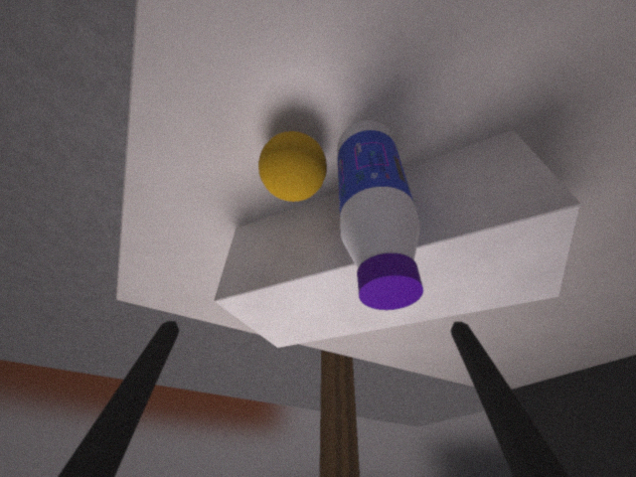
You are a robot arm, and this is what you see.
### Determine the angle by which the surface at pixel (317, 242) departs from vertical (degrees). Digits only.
0

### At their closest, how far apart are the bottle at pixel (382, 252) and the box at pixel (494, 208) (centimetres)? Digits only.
0.8

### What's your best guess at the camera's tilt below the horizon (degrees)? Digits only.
43

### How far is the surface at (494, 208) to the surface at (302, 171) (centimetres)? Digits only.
12.2

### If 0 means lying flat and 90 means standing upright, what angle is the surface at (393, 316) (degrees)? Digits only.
0

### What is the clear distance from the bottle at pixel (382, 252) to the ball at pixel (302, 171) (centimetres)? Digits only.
0.8

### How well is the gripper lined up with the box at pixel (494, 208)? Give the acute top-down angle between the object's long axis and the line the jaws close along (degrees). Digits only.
26

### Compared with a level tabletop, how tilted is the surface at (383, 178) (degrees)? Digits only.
90

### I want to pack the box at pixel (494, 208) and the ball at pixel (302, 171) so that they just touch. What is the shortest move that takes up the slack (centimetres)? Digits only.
2.7

